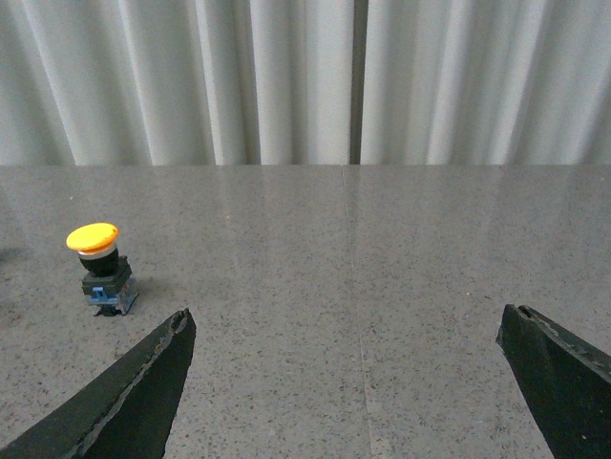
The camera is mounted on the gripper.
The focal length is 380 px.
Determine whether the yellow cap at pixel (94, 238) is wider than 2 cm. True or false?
true
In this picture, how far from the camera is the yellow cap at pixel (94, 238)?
0.306 m
